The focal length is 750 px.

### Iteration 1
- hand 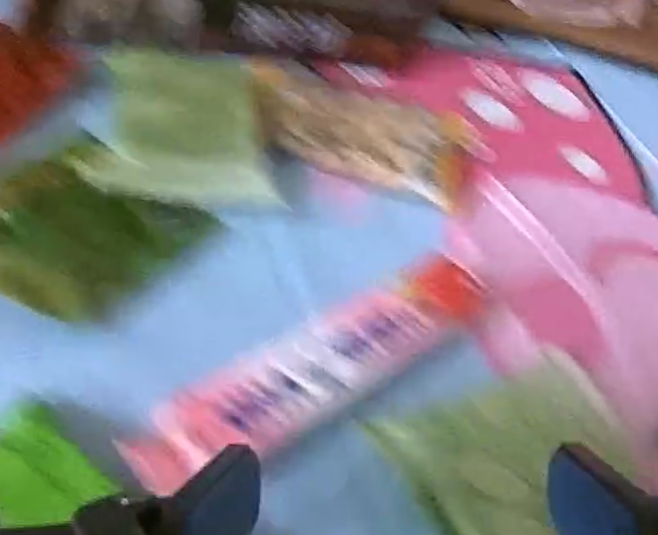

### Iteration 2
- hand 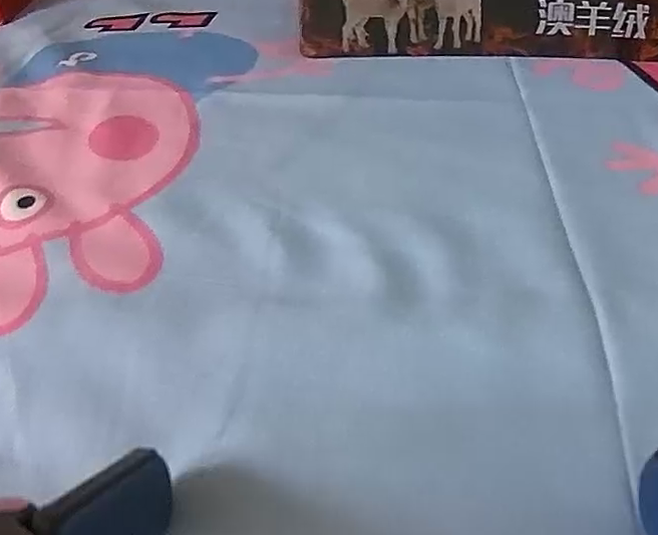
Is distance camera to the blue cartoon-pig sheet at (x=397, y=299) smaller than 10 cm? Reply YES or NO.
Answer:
NO
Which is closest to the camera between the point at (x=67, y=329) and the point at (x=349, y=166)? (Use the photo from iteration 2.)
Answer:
The point at (x=67, y=329) is closest.
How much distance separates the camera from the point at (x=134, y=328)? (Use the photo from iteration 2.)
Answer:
It's about 18.5 cm away.
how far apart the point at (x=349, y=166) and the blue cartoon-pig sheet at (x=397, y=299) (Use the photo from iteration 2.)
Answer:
Looks like 6.4 cm.
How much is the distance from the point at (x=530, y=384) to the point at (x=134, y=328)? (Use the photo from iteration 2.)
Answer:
It comes to 9.8 cm.
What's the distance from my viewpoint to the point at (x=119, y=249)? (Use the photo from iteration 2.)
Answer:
The depth is 21.2 cm.
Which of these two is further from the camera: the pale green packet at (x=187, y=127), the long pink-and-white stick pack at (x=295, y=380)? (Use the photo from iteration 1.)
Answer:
It's the pale green packet.
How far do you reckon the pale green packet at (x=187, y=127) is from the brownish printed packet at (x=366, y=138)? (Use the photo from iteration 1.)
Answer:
Looks like 7.4 cm.
